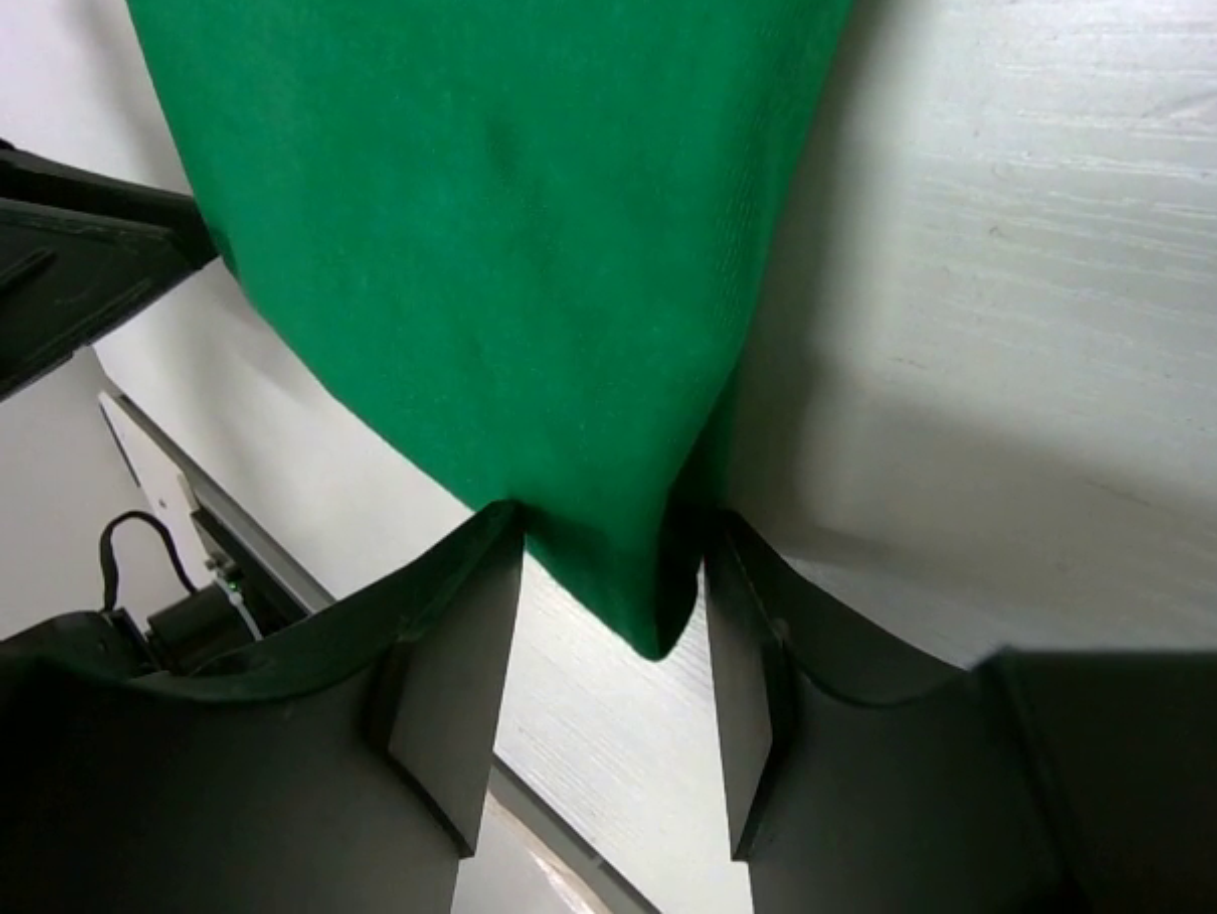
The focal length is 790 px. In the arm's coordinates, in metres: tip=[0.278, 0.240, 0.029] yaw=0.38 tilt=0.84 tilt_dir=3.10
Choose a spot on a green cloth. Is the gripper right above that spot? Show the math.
Green cloth: at (489, 174)
Spot straight below the gripper: (611, 530)
Offset right in the picture ~ -0.026 m
Offset up in the picture ~ 0.061 m
Picture right, in the arm's axes = (cos(yaw), sin(yaw)) = (cos(0.38), sin(0.38)) = (0.929, 0.371)
Picture up, in the arm's axes = (-sin(yaw), cos(yaw)) = (-0.371, 0.929)
Move = offset right * picture right + offset up * picture up = -0.026 * (0.929, 0.371) + 0.061 * (-0.371, 0.929) = (-0.047, 0.047) m
Goal = tip + move = (0.278, 0.240) + (-0.047, 0.047) = (0.231, 0.287) m
Length of the move = sqrt((-0.047)**2 + 0.047**2) = 0.066 m
Lined up (within 0.02 m)? 0.066 >= 0.02, so no
